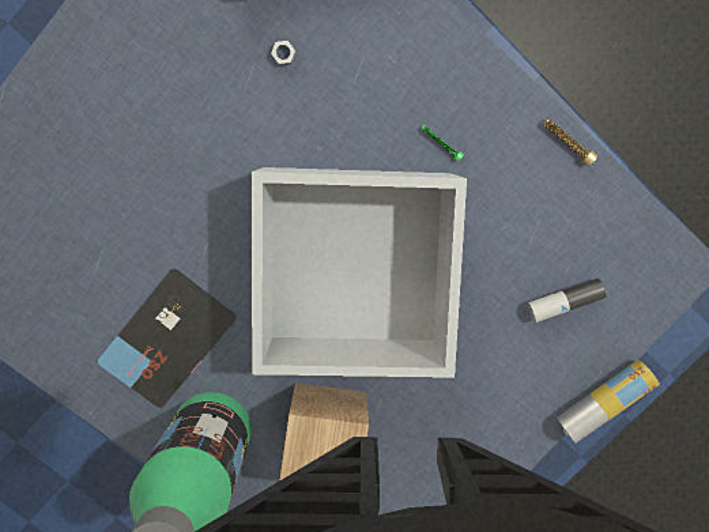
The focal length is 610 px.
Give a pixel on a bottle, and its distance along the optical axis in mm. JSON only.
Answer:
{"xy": [188, 474], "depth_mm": 334}

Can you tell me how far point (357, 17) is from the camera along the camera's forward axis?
1.244 ft

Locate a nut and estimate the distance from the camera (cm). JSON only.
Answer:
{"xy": [275, 52], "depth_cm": 37.6}

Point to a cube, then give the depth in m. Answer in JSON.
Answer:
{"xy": [321, 423], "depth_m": 0.380}

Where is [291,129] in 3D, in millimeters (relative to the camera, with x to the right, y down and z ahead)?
(-40, -87, 393)

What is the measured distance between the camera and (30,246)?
405 mm

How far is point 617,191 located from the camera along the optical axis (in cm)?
40.4

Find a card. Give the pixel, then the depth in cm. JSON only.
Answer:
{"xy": [166, 338], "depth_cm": 41.8}

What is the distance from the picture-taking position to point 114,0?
375mm

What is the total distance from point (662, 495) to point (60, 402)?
1.51 metres

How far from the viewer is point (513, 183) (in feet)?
1.32

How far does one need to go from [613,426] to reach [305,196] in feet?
0.90

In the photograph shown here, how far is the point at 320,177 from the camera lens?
344mm

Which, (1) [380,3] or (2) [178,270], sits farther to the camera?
(2) [178,270]

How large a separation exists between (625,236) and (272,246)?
0.778 ft

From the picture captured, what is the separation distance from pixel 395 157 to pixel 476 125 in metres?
0.06

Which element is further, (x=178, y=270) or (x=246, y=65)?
(x=178, y=270)

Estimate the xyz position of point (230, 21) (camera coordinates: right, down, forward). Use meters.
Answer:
(-0.076, -0.151, 0.379)

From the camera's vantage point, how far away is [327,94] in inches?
15.29

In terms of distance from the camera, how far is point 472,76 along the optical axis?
0.39m

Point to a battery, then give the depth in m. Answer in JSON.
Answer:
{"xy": [566, 300], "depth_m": 0.404}

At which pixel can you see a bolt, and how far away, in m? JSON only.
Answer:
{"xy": [442, 143], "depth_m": 0.391}
